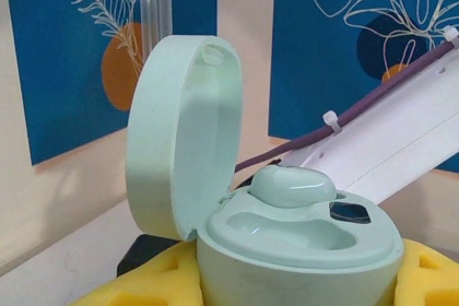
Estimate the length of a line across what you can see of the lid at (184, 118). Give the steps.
Actual span ≈ 3.5 cm
Edges: (172, 237), (193, 36)
Apparent span = sqrt((193 - 172)^2 + (237 - 36)^2) = 202 px
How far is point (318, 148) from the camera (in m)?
0.29
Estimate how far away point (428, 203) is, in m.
0.72
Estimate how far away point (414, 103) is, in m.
0.26
